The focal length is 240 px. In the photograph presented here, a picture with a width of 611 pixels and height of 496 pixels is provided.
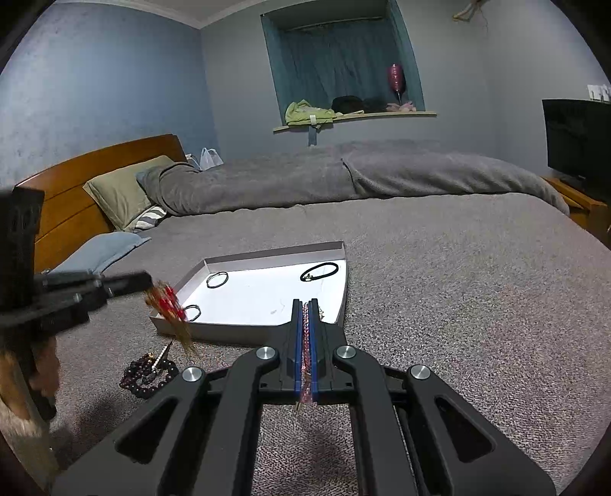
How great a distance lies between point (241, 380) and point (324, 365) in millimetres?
29

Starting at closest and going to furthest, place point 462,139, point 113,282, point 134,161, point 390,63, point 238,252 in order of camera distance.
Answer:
point 113,282 → point 238,252 → point 134,161 → point 462,139 → point 390,63

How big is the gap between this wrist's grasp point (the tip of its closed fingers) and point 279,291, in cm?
23.3

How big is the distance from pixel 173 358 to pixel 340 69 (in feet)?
9.807

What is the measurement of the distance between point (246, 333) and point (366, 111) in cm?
232.2

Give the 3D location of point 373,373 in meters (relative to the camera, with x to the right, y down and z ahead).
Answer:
(0.023, 0.040, 0.067)

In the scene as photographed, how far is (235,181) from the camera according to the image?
0.948 metres

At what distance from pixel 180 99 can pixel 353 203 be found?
204.8 cm

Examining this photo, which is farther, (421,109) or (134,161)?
(421,109)

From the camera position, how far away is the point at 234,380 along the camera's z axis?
0.064 meters

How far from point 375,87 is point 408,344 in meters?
2.853

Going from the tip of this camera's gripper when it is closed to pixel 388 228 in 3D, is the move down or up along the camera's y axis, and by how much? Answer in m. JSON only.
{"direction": "up", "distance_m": 0.084}

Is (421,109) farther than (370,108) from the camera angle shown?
No

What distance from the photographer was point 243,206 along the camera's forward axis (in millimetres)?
859

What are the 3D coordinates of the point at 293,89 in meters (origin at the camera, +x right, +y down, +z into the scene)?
(-0.108, -1.751, 2.118)

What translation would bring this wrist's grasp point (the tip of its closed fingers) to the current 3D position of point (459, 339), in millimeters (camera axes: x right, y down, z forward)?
(162, 56, 63)

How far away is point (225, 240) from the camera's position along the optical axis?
624mm

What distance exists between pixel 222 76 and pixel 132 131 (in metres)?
1.272

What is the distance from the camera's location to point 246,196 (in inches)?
33.47

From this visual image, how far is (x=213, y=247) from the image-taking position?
0.595 meters

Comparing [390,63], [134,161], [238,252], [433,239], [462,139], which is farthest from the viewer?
[390,63]

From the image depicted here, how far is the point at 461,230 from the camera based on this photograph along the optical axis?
39.8 centimetres

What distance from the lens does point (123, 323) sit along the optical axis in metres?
0.343

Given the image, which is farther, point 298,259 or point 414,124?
point 414,124

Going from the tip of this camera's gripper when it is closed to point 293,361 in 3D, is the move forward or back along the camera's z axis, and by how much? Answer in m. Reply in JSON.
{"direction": "back", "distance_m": 0.051}

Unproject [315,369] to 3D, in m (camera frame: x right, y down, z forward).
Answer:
(0.004, 0.042, 0.075)

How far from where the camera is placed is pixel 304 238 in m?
0.525
